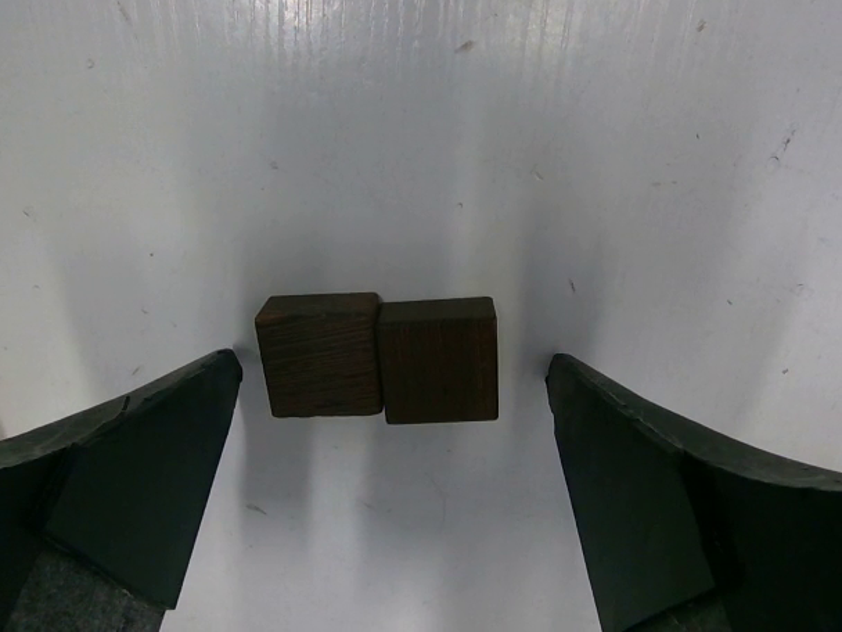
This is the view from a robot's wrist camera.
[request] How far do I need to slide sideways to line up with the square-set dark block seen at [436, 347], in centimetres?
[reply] right: 1.2 cm
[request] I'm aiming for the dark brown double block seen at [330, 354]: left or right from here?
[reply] left
